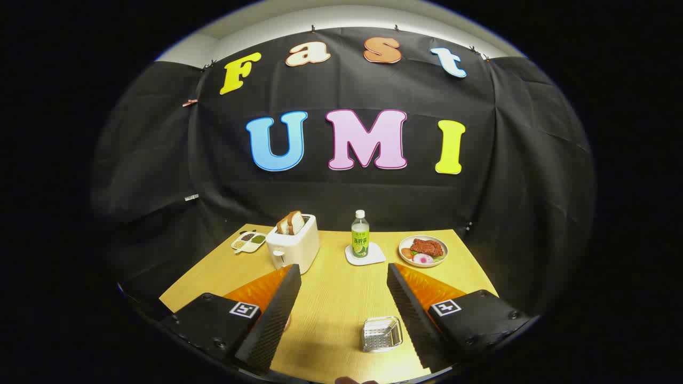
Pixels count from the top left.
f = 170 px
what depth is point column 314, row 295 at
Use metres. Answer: ~0.448 metres
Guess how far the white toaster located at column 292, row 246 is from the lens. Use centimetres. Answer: ~49.1 centimetres
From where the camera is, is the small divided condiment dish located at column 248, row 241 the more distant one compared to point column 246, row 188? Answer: No
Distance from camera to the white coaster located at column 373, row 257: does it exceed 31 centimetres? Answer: Yes
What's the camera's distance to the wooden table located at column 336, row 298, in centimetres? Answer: ~43.5 centimetres
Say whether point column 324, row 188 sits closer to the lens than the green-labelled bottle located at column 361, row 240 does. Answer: No
